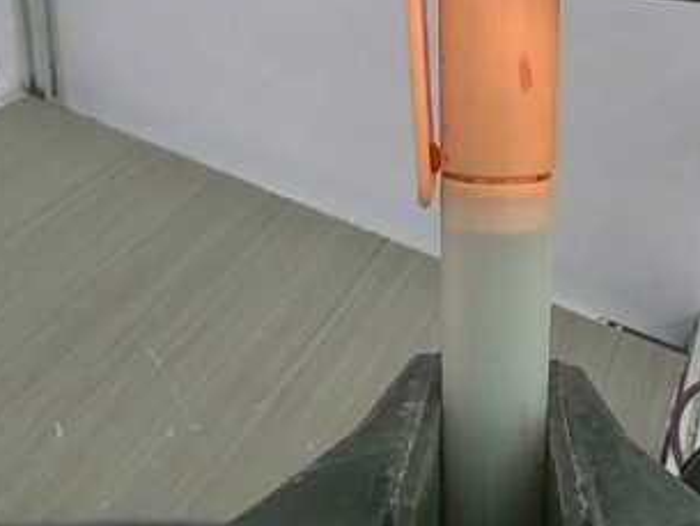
The depth at the point at column 503, row 258 is 10.7 cm.
Between the point at column 102, row 400 and the point at column 659, row 302, the nearer to the camera turns out to be the point at column 102, row 400.
The distance from the point at column 503, row 258 to the point at column 86, row 416 is 59.6 cm.
The depth at the point at column 120, row 472 is 62.5 cm.
The estimated distance from the point at column 102, row 400 to the point at column 533, row 398 is 59.7 cm.
